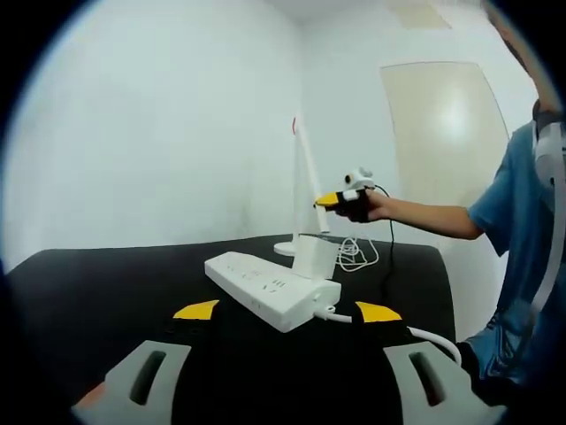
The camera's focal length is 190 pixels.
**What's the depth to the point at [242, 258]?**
I'd say 29.9 centimetres.

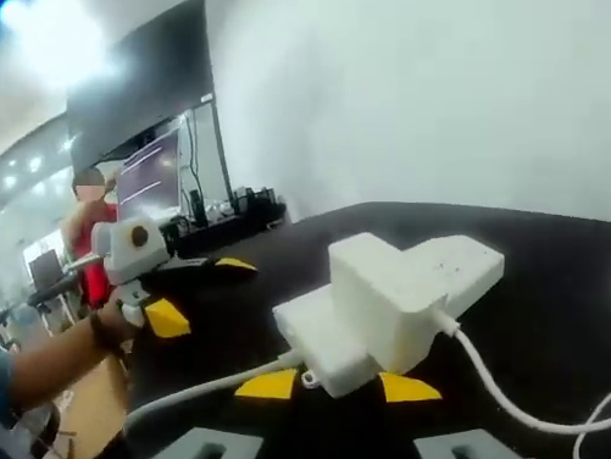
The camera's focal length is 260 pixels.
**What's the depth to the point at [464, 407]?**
I'd say 8.6 centimetres.

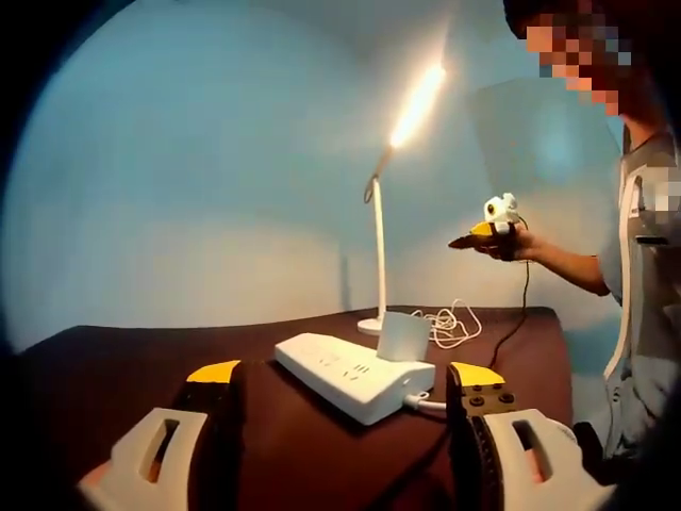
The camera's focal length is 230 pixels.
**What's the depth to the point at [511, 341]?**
I'd say 29.9 centimetres.

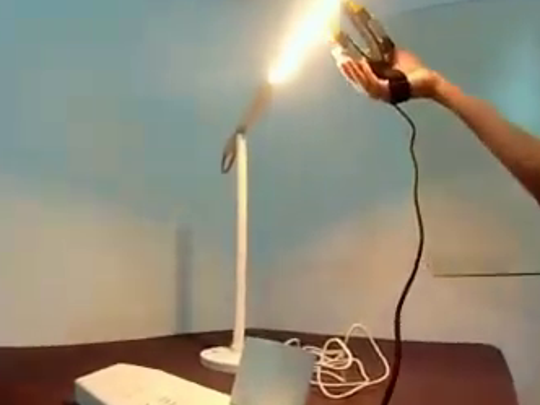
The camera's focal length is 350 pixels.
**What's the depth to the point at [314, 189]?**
I'd say 97.9 centimetres.

